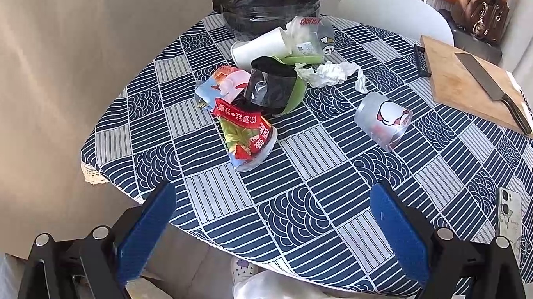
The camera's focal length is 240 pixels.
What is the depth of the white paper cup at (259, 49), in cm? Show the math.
Physical size ≈ 9.6 cm
Endpoints: (233, 60), (286, 39)
Size in pixels = √((286 - 233)² + (60 - 39)²) = 57 px
Distance = focal length · physical size / size in pixels = 240 · 9.6 / 57 = 40.4 cm
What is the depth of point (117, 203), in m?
0.681
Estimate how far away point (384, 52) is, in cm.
50.0
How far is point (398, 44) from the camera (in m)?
0.528
